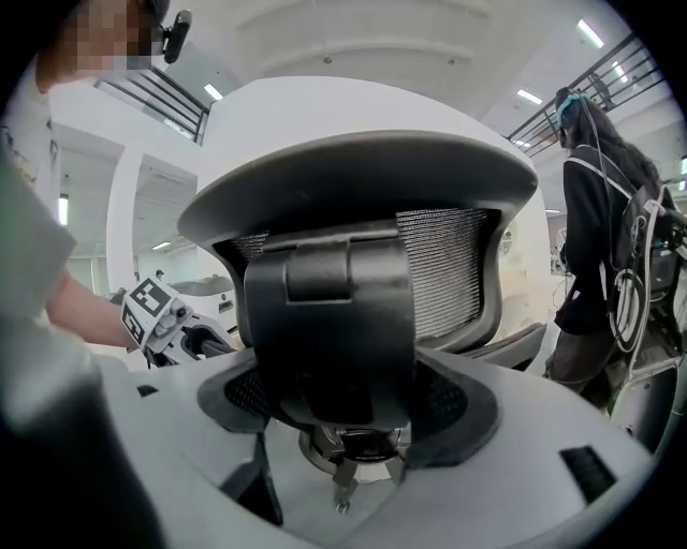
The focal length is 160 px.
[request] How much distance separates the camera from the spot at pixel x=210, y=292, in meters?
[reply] 0.948 m
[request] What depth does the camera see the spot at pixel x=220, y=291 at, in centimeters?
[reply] 102.9 cm
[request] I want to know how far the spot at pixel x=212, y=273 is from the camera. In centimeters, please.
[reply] 142.3 cm
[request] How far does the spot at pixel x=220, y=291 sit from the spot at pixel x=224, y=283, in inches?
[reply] 3.4 in
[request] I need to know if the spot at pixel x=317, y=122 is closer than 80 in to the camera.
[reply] Yes
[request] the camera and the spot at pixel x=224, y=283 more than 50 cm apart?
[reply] Yes
